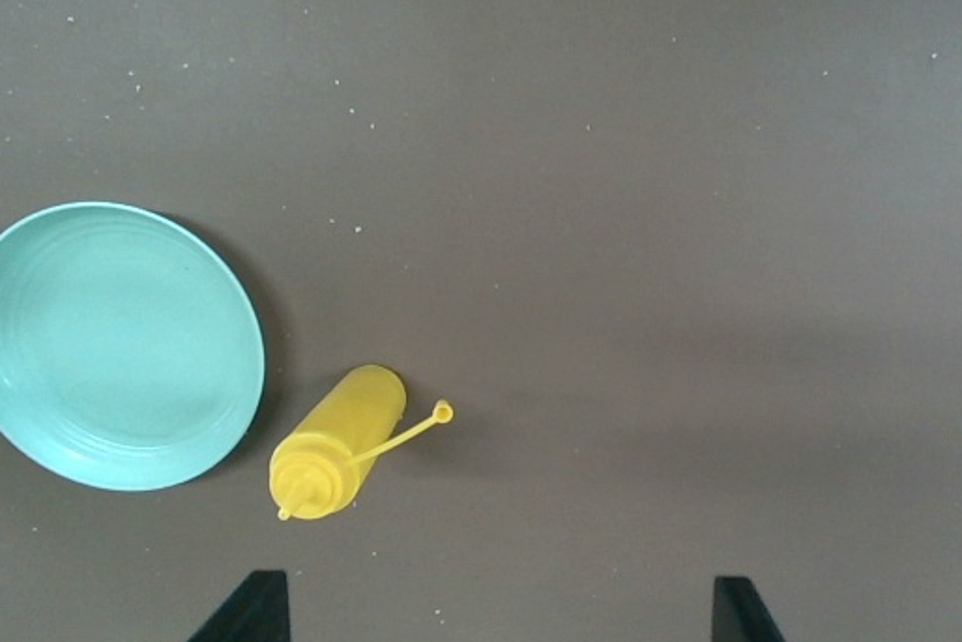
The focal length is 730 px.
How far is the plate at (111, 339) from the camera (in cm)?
46.3
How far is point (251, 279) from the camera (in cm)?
49.2
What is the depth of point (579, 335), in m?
0.50
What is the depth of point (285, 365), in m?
0.51
